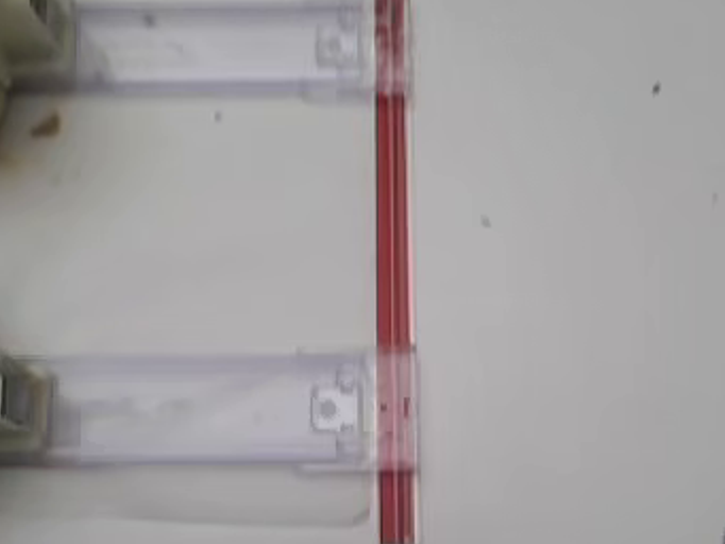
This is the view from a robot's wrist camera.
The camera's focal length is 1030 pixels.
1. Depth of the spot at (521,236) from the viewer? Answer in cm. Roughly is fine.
I'd say 33 centimeters.
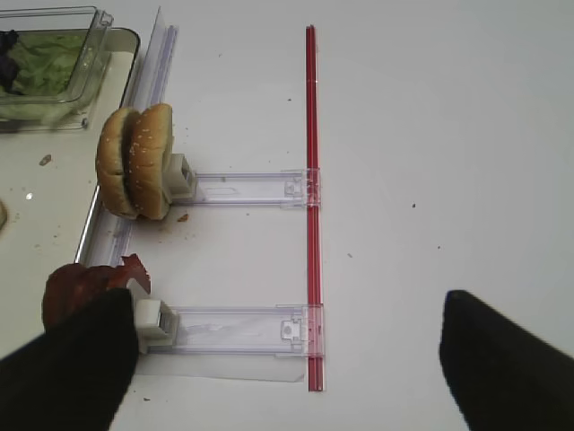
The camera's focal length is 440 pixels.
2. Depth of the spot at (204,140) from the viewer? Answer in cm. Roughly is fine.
I'd say 43 centimeters.
